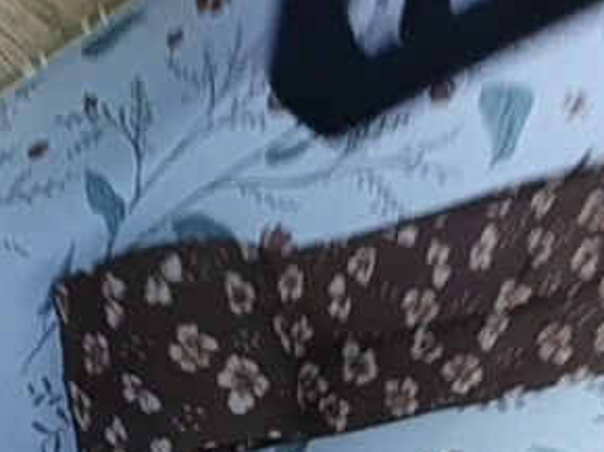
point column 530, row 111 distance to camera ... 24 cm
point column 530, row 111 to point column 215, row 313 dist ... 14 cm
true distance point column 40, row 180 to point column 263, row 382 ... 14 cm
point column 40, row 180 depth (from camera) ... 26 cm
